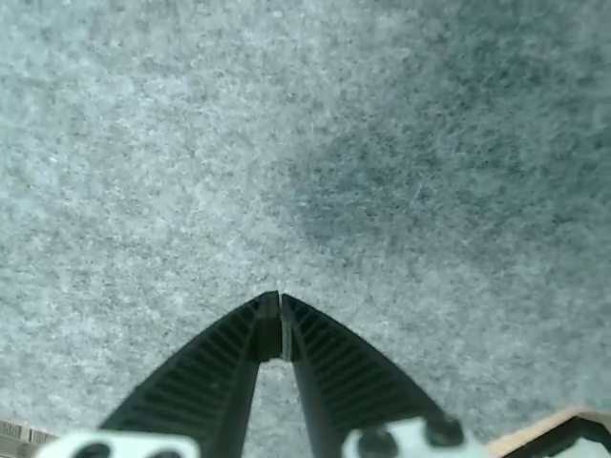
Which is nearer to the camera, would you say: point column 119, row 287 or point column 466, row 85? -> Point column 466, row 85
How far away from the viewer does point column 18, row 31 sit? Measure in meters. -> Roughly 0.131m
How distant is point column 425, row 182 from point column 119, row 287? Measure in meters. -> Roughly 0.116m
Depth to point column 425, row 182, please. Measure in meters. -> Roughly 0.141m
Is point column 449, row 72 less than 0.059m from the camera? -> Nope
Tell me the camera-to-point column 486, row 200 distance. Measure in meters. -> Roughly 0.142m
